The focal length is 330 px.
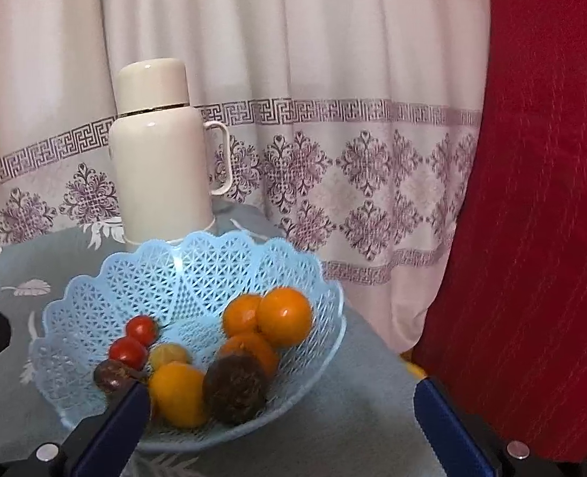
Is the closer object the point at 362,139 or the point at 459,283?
the point at 362,139

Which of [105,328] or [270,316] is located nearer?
[270,316]

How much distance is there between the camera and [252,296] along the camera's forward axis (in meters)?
0.235

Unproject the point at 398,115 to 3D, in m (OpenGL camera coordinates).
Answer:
(0.249, 0.300, -0.728)

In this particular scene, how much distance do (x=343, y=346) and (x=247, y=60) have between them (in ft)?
1.796

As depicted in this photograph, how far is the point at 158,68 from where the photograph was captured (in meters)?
0.315

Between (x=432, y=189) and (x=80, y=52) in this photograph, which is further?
(x=432, y=189)

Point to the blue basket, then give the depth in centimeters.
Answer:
(157, 277), 28.1 centimeters

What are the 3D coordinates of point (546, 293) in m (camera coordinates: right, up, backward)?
(0.649, -0.112, -0.656)

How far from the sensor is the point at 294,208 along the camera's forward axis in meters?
0.640

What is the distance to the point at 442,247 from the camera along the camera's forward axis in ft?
3.067

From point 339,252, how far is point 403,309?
32.1cm

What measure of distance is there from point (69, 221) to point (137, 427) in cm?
60.9

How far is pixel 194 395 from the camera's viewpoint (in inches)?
6.33

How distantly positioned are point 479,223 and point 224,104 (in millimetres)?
771

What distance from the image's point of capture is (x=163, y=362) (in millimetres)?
189

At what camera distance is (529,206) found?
2.347ft

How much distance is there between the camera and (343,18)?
592mm
